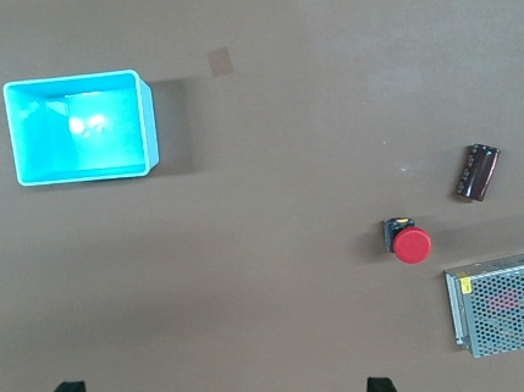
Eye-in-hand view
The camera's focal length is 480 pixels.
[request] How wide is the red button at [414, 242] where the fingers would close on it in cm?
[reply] The physical width of the red button at [414, 242] comes out to 3.7 centimetres.
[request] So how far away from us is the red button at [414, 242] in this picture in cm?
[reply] The red button at [414, 242] appears at a camera distance of 49.0 centimetres.
